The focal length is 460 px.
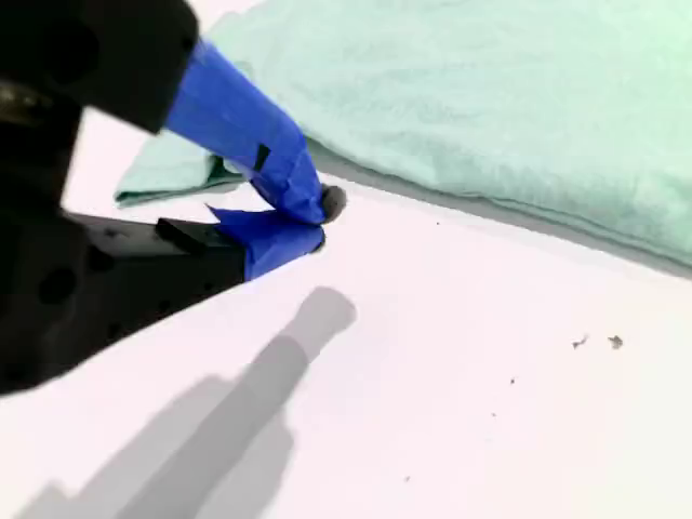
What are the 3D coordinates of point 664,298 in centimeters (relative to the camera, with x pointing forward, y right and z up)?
(12.4, 7.7, -1.4)

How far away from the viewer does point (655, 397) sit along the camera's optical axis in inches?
4.29

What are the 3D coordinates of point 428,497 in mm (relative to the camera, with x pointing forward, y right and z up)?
(111, 14, -64)

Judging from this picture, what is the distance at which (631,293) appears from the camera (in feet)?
0.42

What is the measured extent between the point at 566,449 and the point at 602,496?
0.45 inches

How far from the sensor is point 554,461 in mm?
107

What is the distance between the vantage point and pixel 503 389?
4.80 inches

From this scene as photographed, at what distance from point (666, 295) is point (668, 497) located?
0.05 meters

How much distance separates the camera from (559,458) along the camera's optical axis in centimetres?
10.7

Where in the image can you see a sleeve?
[163, 178]

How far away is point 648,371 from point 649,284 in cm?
2.8

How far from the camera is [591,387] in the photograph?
0.12m

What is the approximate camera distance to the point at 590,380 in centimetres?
11.6

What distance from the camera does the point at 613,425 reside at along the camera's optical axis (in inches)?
4.25

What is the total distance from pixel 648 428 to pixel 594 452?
0.043ft
